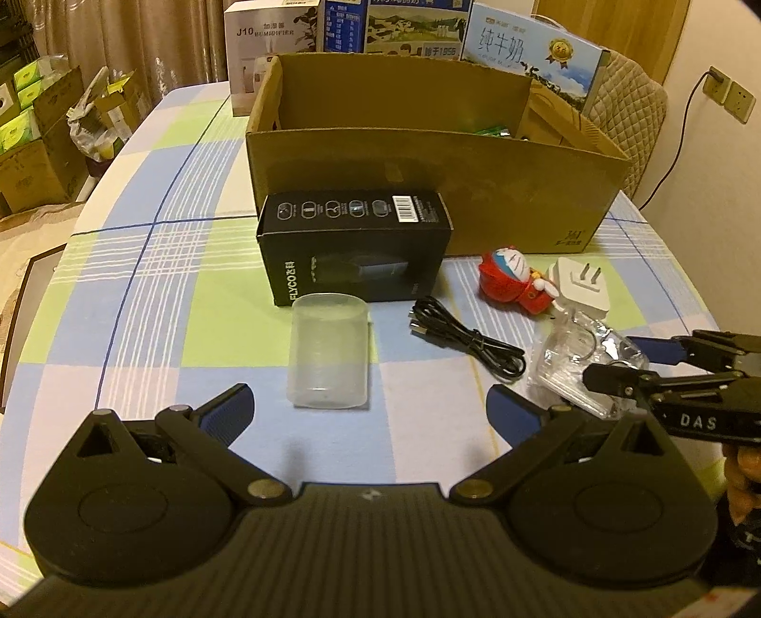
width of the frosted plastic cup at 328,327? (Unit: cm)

Roughly 5.5 cm

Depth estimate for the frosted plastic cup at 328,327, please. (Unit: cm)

Roughly 26.1 cm

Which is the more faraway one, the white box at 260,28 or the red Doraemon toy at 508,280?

The white box

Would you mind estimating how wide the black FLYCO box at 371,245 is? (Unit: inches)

Roughly 3.1 in

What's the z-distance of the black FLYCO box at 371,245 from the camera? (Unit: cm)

Roughly 23.4 cm

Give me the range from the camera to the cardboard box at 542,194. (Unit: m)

Roughly 0.269 m

